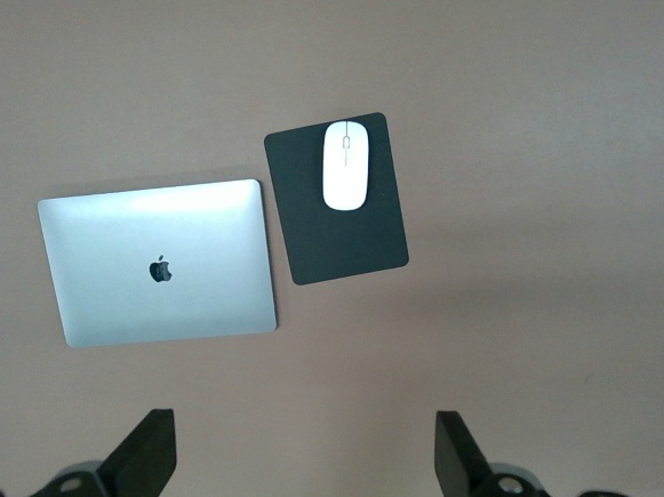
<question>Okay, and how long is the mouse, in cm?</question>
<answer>11.4</answer>
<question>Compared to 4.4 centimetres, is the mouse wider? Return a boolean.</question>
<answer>true</answer>
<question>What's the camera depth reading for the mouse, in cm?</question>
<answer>57.0</answer>
